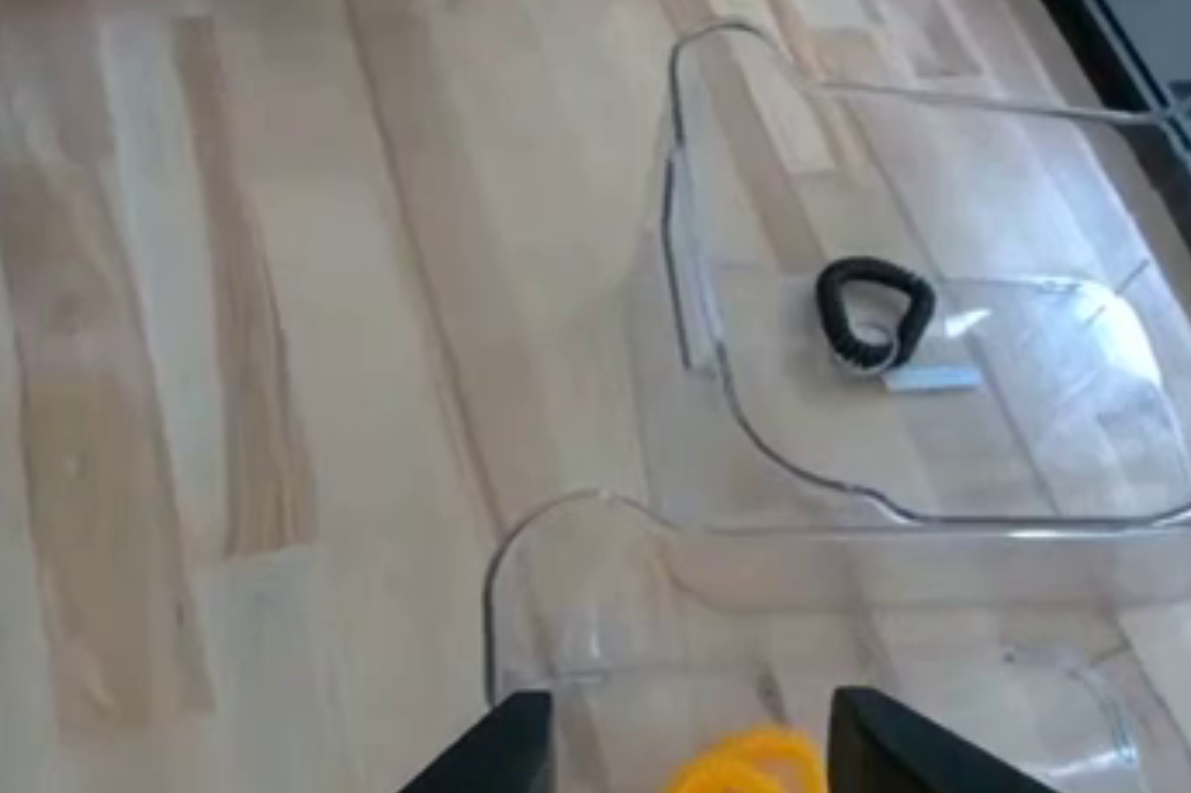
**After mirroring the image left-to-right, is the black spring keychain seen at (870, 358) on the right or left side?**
left

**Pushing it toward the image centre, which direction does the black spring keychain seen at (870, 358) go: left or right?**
left

